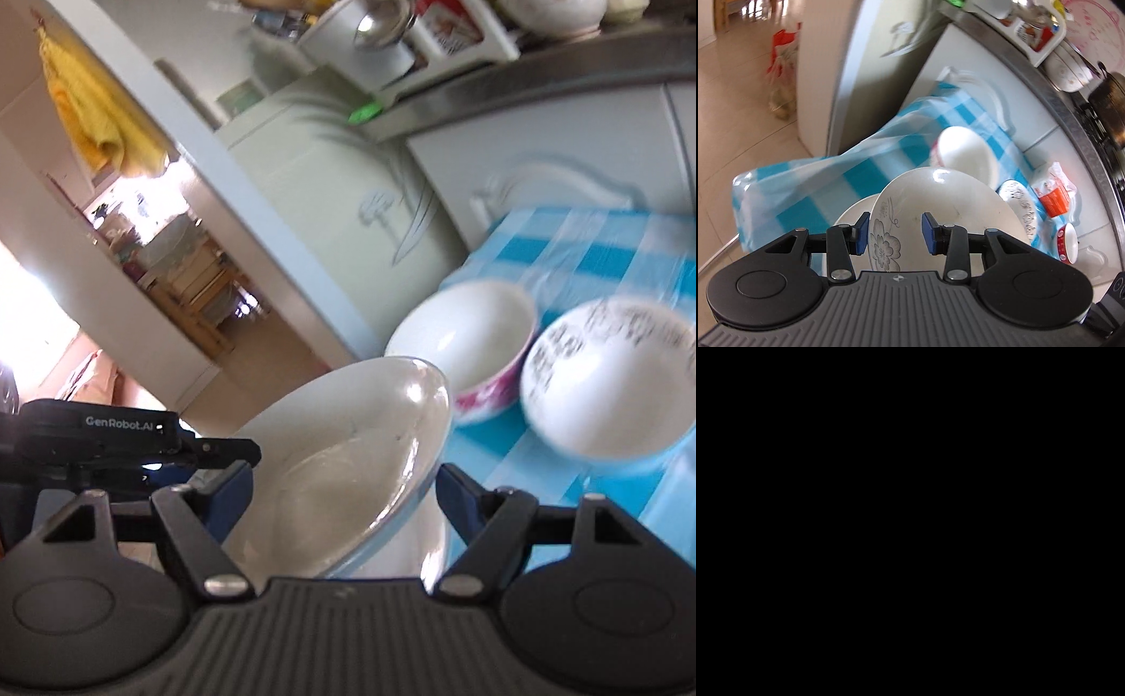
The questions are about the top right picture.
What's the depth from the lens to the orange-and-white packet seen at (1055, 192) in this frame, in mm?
approximately 421 mm
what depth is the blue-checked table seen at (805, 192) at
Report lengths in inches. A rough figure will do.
approximately 10 in
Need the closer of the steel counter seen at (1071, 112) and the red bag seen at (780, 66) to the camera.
the steel counter
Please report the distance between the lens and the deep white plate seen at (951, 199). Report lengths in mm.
approximately 207 mm
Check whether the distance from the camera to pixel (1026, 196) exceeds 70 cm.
no
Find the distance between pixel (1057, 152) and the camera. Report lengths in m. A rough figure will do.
approximately 0.45 m
